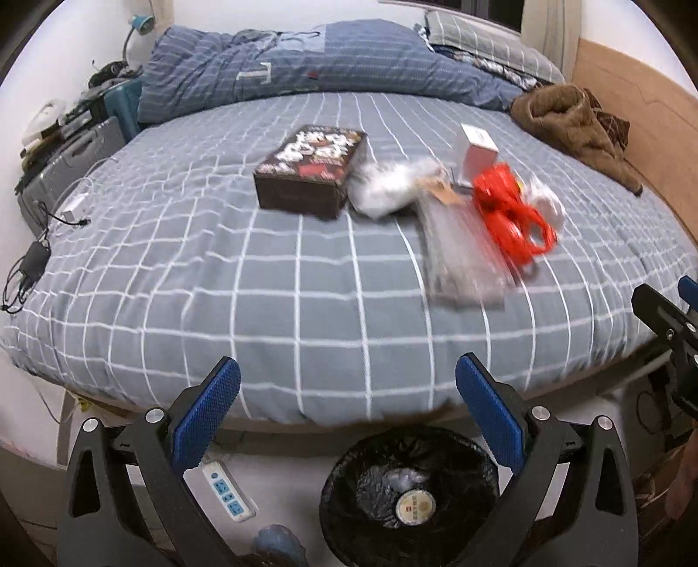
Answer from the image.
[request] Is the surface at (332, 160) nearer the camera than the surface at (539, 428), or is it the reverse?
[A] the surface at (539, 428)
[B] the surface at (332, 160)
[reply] A
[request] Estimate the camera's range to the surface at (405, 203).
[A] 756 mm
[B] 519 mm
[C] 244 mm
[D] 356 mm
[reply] C
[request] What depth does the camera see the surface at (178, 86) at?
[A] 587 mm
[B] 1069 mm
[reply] A
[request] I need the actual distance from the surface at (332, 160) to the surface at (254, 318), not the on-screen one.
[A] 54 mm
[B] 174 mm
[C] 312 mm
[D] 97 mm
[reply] B
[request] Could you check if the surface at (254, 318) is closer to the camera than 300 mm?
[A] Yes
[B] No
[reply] A
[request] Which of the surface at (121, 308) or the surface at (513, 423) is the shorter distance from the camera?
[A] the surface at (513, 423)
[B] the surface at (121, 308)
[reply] A
